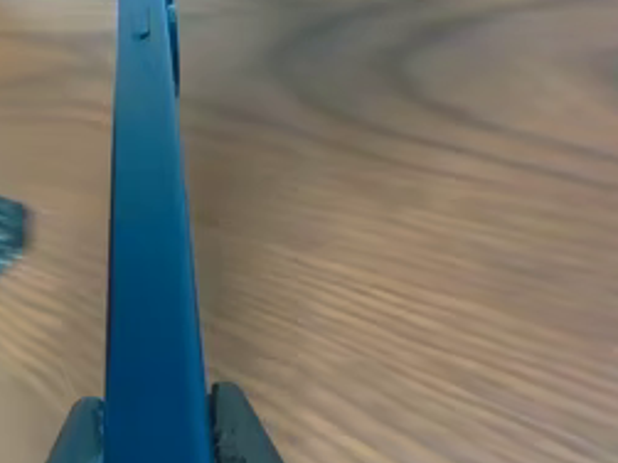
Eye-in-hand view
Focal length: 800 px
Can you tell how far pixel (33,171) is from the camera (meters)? About 0.613 m
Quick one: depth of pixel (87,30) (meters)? About 0.628 m
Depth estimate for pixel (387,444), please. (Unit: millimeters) About 379 mm
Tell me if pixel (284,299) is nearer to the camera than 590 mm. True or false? True
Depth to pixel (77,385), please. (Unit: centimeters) About 50.8 cm
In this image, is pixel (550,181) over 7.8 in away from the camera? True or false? True
